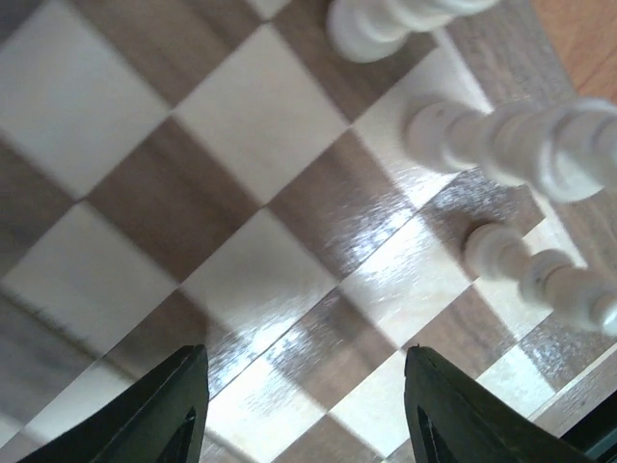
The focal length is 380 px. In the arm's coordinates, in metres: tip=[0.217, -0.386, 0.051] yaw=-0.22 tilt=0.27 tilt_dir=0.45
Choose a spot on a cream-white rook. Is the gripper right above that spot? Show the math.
Cream-white rook: at (581, 296)
Spot straight below the gripper: (297, 341)
Gap right in the image ≈ 0.052 m
Gap up in the image ≈ 0.026 m
Image right, in the arm's axes = (cos(yaw), sin(yaw)) = (cos(-0.22), sin(-0.22)) = (0.976, -0.218)
Image up, in the arm's axes = (-sin(yaw), cos(yaw)) = (0.218, 0.976)
Move = gap right × image right + gap up × image up = 0.052 × (0.976, -0.218) + 0.026 × (0.218, 0.976) = (0.056, 0.014) m
Target = tip + move = (0.217, -0.386) + (0.056, 0.014) = (0.273, -0.372) m
Length of the move = √(0.056² + 0.014²) = 0.058 m
Lined up (within 0.02 m)? 0.058 ≥ 0.02, so no
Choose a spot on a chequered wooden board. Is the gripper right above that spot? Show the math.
Chequered wooden board: at (213, 185)
Spot straight below the gripper: (297, 341)
Gap right in the image ≈ -0.020 m
Gap up in the image ≈ 0.045 m
Image right, in the arm's axes = (cos(yaw), sin(yaw)) = (cos(-0.22), sin(-0.22)) = (0.976, -0.218)
Image up, in the arm's axes = (-sin(yaw), cos(yaw)) = (0.218, 0.976)
Move = gap right × image right + gap up × image up = -0.020 × (0.976, -0.218) + 0.045 × (0.218, 0.976) = (-0.010, 0.048) m
Target = tip + move = (0.217, -0.386) + (-0.010, 0.048) = (0.207, -0.338) m
Length of the move = √((-0.010)² + 0.048²) = 0.049 m
Lined up (within 0.02 m)? 0.049 ≥ 0.02, so no
